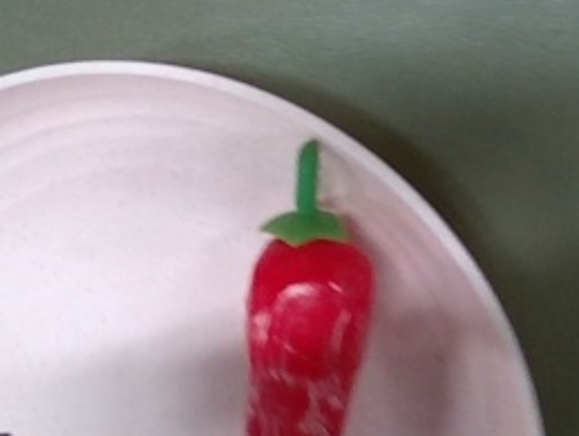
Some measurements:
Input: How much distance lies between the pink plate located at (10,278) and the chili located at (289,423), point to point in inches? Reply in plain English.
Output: roughly 3.3in
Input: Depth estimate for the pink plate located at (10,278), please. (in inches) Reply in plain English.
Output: Around 9.1in.
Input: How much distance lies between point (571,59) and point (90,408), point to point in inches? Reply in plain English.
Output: That's roughly 6.0in.
